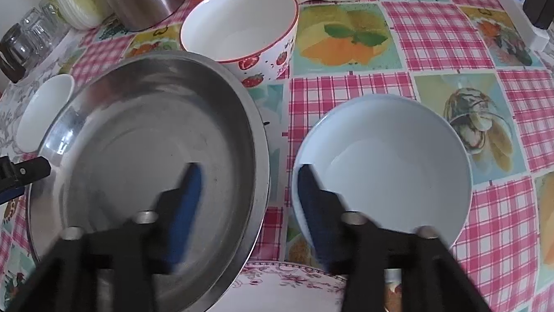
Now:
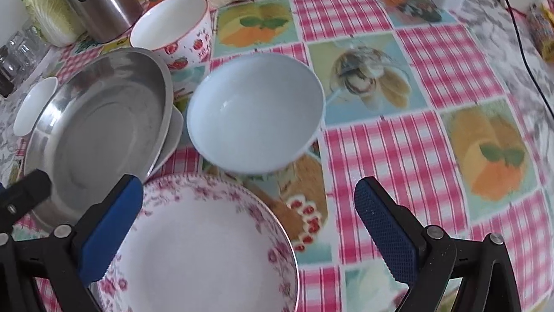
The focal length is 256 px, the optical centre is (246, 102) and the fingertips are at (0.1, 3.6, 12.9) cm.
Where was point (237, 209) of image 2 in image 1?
[339, 301]
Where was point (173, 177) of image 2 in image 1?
[256, 261]
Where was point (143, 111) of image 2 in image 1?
[200, 149]
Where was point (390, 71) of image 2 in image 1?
[497, 123]
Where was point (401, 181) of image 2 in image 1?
[498, 255]
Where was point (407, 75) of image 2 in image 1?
[511, 129]
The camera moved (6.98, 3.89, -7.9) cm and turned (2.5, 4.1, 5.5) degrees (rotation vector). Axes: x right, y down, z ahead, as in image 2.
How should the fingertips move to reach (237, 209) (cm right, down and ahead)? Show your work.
In image 1: (339, 301)
Lens distortion: too large to triangulate
Depth: about 19.7 cm
Right of the camera: about -0.7 cm
Down from the camera: about 8.8 cm
From the fingertips = (right, down, depth) - fingertips = (-0.7, 8.8, 19.7) - (0.1, 3.6, 12.9) = (-0.8, 5.2, 6.8) cm
Between the fingers? no
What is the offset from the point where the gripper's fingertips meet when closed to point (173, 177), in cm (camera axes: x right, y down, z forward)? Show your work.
In image 1: (256, 261)
Lens distortion: too large to triangulate
Depth: about 20.8 cm
Right of the camera: about -6.2 cm
Down from the camera: about 6.5 cm
From the fingertips = (right, down, depth) - fingertips = (-6.2, 6.5, 20.8) - (0.1, 3.6, 12.9) = (-6.3, 2.9, 7.9) cm
Between the fingers? no
